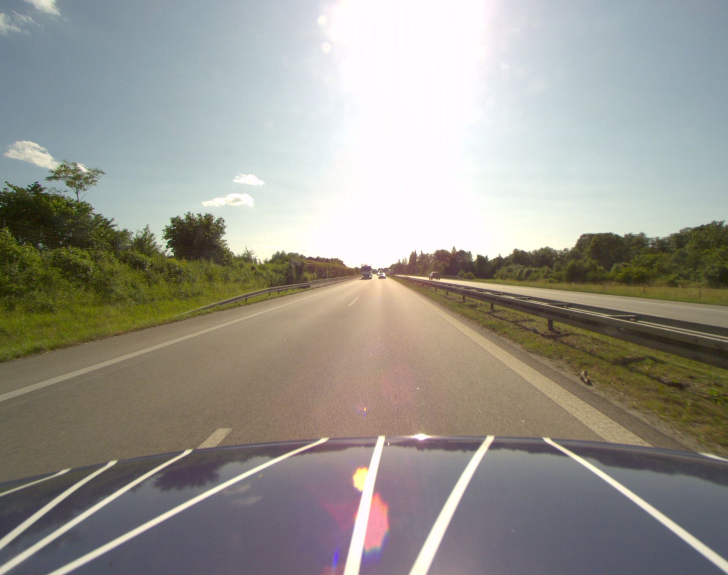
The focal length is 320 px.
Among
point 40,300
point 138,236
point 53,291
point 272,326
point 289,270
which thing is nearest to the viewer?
point 272,326

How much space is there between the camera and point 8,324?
10394mm

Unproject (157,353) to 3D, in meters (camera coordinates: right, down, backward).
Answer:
(-4.73, 1.51, -7.77)

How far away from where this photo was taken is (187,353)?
7.66 meters

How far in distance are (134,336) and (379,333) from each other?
770 cm

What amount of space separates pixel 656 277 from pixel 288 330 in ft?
233

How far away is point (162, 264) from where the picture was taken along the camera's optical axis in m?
20.2

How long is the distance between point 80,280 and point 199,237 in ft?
44.7

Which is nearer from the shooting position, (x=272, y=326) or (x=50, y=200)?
(x=272, y=326)

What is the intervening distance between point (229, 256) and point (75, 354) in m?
25.0

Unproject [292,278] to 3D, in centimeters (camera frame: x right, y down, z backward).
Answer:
(-785, -101, -3632)

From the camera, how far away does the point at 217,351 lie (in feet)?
25.0

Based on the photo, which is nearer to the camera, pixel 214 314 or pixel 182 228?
pixel 214 314

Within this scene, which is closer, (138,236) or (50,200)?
(50,200)

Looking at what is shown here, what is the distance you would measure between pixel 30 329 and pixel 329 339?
31.6 feet

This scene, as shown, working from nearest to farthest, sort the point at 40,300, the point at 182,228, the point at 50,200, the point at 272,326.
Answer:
the point at 272,326 → the point at 40,300 → the point at 50,200 → the point at 182,228

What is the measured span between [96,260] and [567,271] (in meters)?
80.5

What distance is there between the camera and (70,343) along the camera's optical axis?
901 centimetres

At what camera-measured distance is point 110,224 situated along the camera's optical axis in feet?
59.1

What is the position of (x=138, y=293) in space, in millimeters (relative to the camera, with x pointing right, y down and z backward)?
(-10703, 246, -16068)

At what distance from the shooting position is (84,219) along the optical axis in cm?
1627

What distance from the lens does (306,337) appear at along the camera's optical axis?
28.7ft

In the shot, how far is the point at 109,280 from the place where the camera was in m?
14.9
